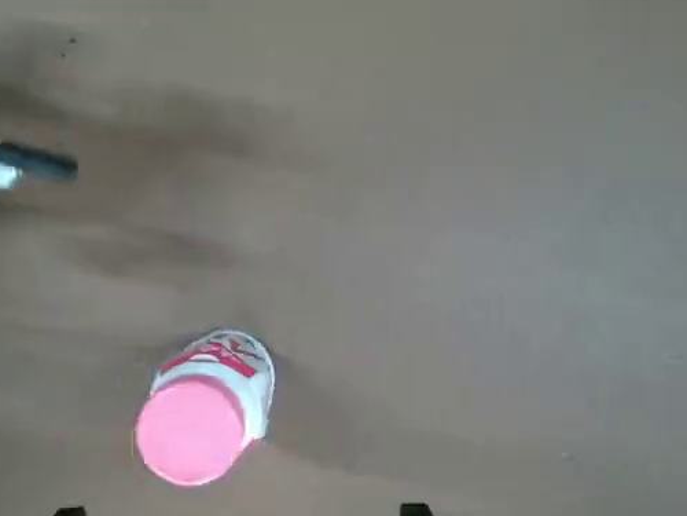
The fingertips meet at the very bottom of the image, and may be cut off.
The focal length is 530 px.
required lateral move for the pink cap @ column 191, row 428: Left.
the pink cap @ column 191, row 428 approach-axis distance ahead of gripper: 3.4 cm.
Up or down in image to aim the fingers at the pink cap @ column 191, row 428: Up.
